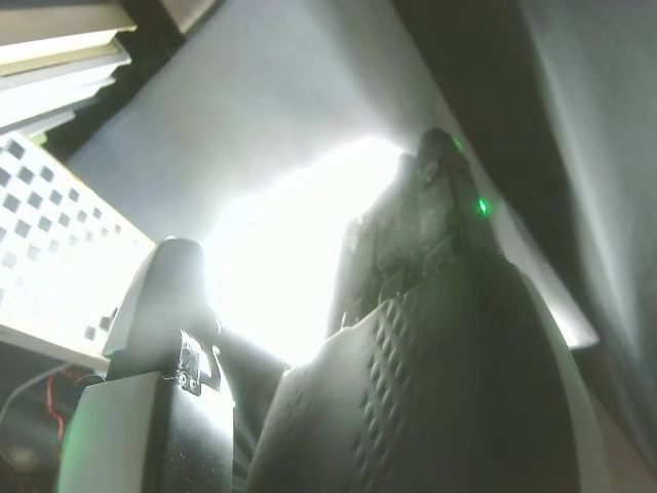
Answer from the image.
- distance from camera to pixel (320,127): 367 millimetres
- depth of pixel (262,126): 380 millimetres
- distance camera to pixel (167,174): 449 millimetres
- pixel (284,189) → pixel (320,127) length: 92 millimetres
